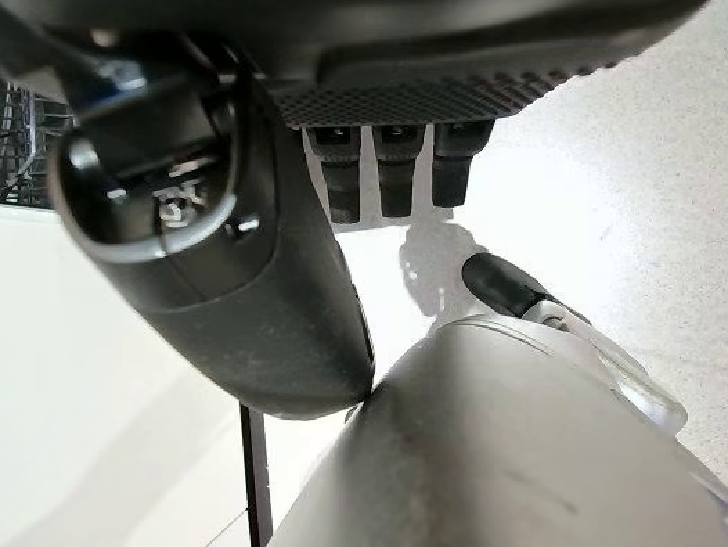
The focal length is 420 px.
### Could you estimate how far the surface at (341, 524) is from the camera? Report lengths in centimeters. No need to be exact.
6 cm

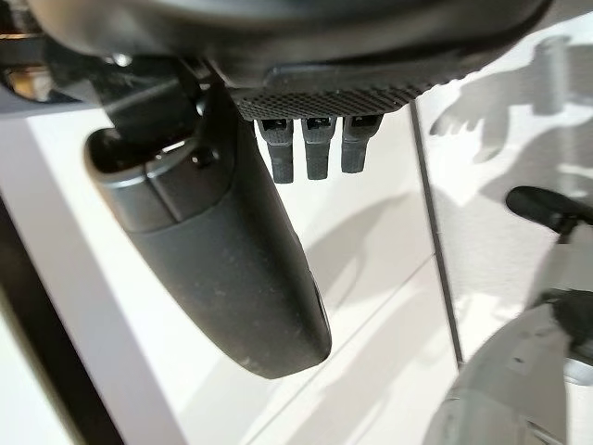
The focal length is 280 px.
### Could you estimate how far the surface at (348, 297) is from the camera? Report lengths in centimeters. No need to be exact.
52 cm

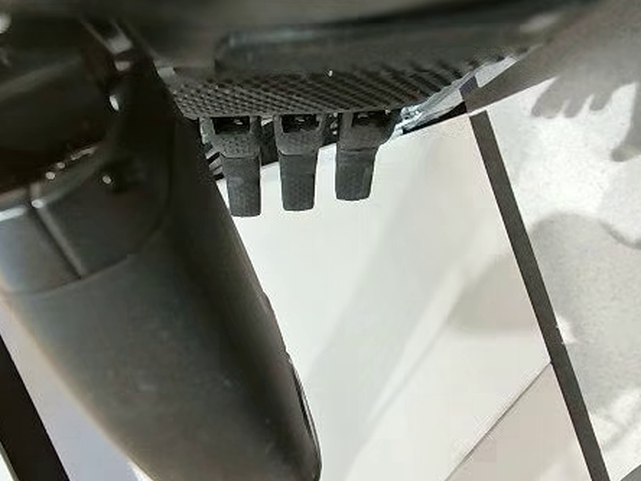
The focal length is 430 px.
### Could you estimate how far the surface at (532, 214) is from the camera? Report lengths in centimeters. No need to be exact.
80 cm

